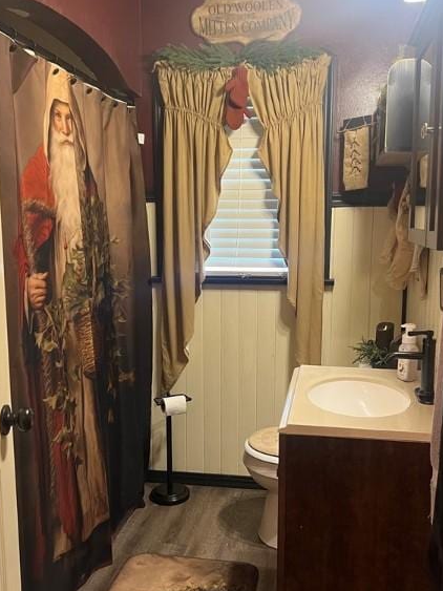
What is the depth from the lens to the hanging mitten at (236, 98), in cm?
272.5
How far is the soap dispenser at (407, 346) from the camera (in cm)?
204.7
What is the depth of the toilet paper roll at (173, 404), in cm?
282.4
